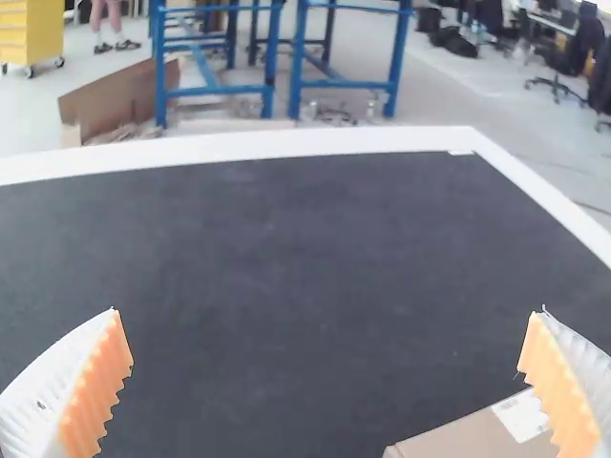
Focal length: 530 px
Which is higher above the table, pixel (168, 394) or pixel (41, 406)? pixel (41, 406)
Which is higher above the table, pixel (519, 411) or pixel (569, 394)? pixel (569, 394)
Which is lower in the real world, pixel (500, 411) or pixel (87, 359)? pixel (500, 411)
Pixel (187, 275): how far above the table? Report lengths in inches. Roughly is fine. 0
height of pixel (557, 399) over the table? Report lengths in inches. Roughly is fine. 13
